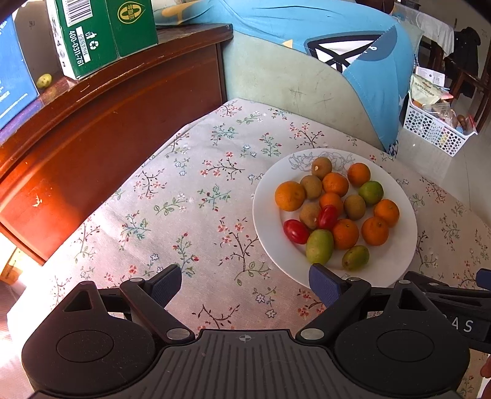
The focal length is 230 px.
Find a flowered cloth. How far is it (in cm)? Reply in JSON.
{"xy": [183, 209], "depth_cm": 27.8}
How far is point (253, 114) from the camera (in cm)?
37.6
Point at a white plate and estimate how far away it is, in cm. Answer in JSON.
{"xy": [391, 259], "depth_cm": 20.9}
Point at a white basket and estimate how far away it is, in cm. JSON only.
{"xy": [432, 129], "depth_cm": 81.4}
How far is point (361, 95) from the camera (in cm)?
26.8
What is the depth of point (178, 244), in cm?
25.0
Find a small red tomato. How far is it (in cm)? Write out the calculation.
Position in the image: (295, 230)
Edges: (291, 241), (300, 221)
Size in the image = sqrt((300 - 291)^2 + (241 - 221)^2) = 22 px
Actual size: about 2.2 cm
Depth = focal length * actual size / size in the image = 230 * 2.2 / 22 = 23.0 cm
